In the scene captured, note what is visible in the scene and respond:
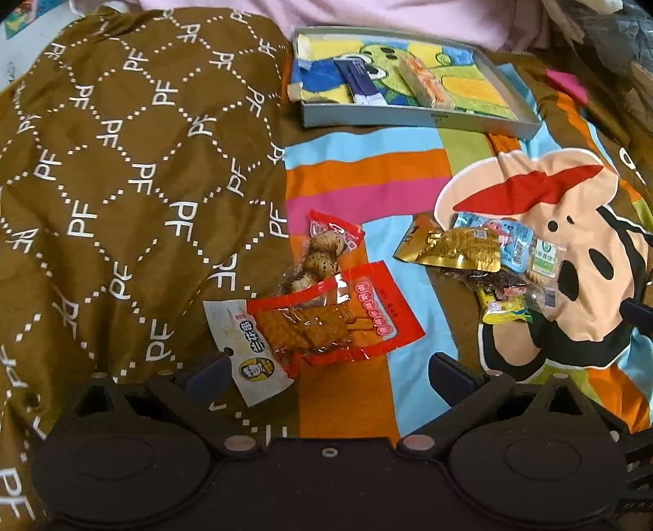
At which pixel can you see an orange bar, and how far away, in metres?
[425, 82], 0.333 metres

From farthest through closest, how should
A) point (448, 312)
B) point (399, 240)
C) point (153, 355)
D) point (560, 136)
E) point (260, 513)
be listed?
point (560, 136) > point (399, 240) > point (448, 312) > point (153, 355) > point (260, 513)

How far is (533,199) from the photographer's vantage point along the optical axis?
0.325m

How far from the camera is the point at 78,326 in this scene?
15.4 centimetres

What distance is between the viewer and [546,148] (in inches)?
13.79

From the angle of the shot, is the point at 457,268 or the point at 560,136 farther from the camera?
the point at 560,136

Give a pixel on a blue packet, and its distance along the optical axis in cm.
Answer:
(359, 78), 35.7 cm

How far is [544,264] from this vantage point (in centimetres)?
26.8

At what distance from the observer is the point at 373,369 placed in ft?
0.758

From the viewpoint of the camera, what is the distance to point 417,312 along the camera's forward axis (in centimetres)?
26.4

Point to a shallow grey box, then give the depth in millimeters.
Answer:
(408, 119), 326 millimeters

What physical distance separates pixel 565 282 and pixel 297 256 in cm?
29.6

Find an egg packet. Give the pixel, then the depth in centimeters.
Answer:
(327, 249), 27.1 centimeters

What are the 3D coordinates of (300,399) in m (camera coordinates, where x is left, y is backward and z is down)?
(0.021, -0.205, 0.083)

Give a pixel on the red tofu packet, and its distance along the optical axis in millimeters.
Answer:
(339, 323), 239 millimeters

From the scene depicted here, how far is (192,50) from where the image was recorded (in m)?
0.245

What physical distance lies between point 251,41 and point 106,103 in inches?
7.41

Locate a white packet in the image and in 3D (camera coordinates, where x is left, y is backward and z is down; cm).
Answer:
[245, 355], at (5.8, -20.0, 5.0)

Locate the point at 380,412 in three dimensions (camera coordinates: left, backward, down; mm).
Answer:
(-37, -209, 96)

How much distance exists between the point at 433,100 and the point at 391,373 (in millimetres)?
326

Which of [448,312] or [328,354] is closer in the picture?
[328,354]

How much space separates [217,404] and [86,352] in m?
0.099

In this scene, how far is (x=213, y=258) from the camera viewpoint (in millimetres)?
243
